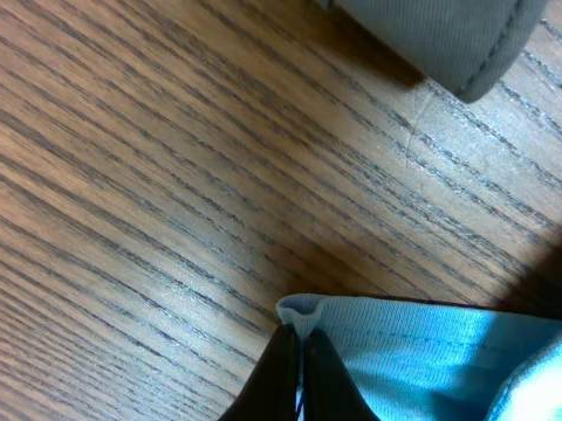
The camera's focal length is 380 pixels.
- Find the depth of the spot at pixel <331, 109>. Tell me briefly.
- 8.2 centimetres or so.
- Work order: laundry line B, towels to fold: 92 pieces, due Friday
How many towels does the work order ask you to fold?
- 92 pieces
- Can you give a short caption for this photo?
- A dark gripper at the edge of a piece of blue fabric on a wood-grain surface.
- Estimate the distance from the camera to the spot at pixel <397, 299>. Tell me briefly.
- 9.2 centimetres or so.
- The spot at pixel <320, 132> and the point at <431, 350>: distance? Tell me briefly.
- About 5.9 centimetres.
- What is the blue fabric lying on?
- It is lying on a brown surface with dark wood grain.
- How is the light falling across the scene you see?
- It is uneven, with a bright patch at the lower right and darker shadows elsewhere.
